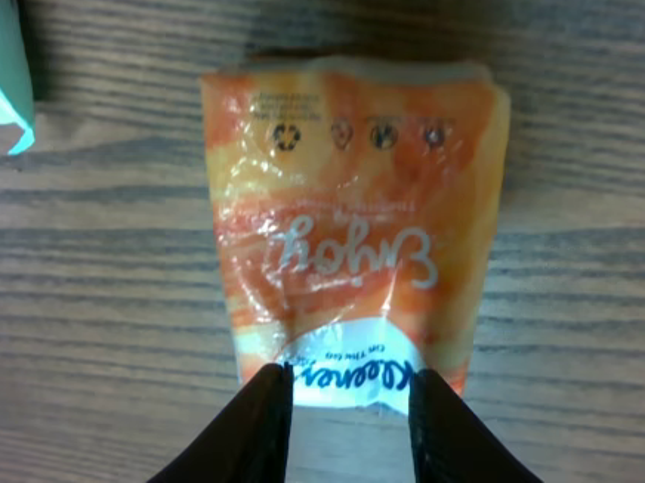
* **the pasta package at (357, 142) breadth:** 5 centimeters
* **lens-to-pasta package at (357, 142) distance:** 8 centimeters
